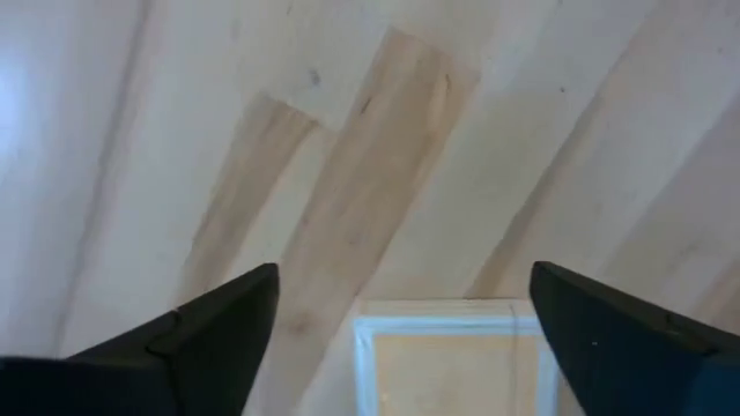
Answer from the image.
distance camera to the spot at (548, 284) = 0.097 meters
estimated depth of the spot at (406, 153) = 0.167 meters
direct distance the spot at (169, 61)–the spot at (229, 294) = 0.135 meters
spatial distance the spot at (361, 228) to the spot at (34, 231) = 0.179 meters
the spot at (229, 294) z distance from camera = 0.082 meters
